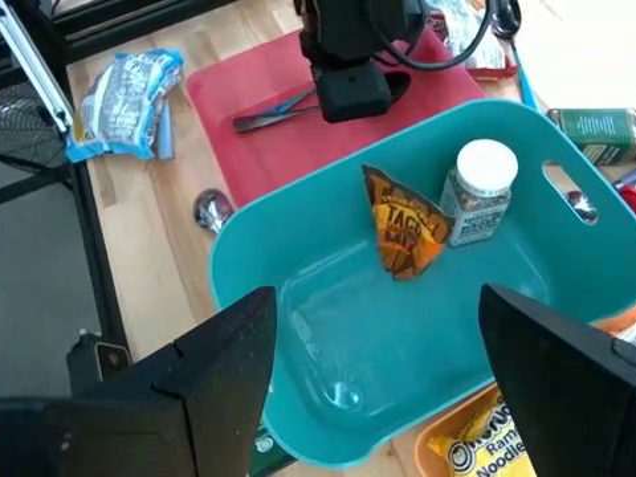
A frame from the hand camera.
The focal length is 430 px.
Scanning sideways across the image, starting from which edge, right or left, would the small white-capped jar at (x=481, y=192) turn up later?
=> left
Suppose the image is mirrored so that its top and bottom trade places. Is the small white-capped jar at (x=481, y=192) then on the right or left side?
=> right
